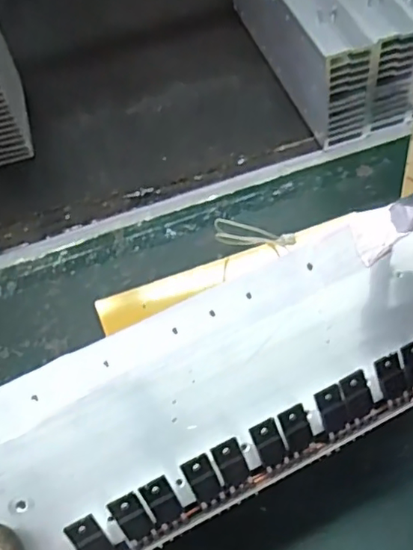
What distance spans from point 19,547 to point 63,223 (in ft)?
1.331

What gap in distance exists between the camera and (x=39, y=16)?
931mm

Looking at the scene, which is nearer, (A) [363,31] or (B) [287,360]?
(B) [287,360]

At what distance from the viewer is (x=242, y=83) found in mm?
746

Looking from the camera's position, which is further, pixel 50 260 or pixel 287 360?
pixel 50 260

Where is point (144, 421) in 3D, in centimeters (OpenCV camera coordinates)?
(-3.3, 7.8, 29.1)

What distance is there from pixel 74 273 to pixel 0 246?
0.305ft

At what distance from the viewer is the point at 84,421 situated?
0.289 meters

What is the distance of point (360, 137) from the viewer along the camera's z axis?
64.1 centimetres

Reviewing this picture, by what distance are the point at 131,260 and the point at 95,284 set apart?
42mm

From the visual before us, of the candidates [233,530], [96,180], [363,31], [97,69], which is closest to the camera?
[233,530]

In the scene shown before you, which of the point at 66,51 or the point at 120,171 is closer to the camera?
the point at 120,171

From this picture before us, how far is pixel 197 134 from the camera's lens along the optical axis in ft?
2.230

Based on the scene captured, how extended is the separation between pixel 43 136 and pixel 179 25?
312 mm

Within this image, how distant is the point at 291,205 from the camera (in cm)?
59.1

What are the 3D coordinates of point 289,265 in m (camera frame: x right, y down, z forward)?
(0.048, -0.003, 0.324)

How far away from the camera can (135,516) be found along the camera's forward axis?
266 mm

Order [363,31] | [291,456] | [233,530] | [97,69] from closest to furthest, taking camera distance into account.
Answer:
[291,456]
[233,530]
[363,31]
[97,69]

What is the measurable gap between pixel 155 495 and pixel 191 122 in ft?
1.672

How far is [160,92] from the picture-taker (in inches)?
29.60

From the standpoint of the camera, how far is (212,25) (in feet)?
2.955

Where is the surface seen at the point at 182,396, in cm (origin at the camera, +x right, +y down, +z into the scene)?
(-1.3, 6.7, 29.7)

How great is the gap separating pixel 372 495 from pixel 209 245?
0.957 feet
